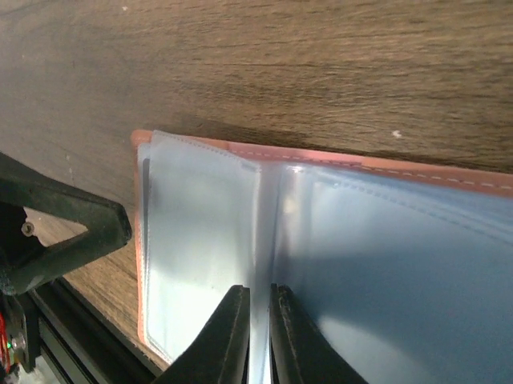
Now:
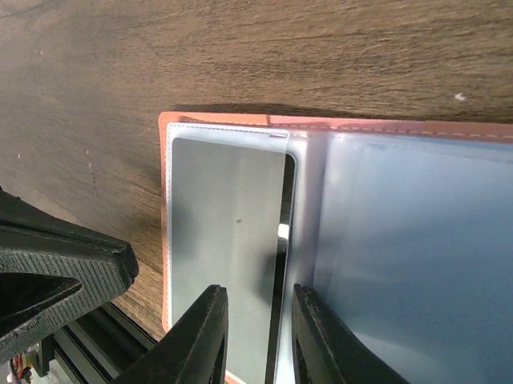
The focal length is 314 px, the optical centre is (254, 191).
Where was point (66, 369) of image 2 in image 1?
[51, 366]
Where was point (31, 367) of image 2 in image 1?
[19, 363]
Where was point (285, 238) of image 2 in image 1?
moved
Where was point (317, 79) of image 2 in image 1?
[273, 106]
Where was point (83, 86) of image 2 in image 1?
[63, 93]
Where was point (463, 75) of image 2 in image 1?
[399, 114]
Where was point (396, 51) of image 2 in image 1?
[342, 85]
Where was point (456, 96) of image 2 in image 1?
[393, 133]
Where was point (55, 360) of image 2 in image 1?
[41, 356]
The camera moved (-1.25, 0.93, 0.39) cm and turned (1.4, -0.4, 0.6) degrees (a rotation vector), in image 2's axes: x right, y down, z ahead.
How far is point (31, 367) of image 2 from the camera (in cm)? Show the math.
Match in image 1: (19, 363)
Lens distortion: small
Without the rotation = (19, 363) rotated by (-1.4, 0.4, -0.6) degrees = (21, 375)
Parallax in x = 21 - 31 = -10 px
Pixels from centre = 21 - 254 = -233 px
Depth = (focal length · move right - pixels from centre · move ahead) / parallax = (314 · (-1.25) - (-233) · 0.39) / (-10) = (-392.5 - (-90.87)) / (-10) = -301.63 / (-10) = 30.2 cm
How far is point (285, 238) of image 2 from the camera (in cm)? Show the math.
Match in image 1: it moved, so can't triangulate
Depth ≈ 9.3 cm
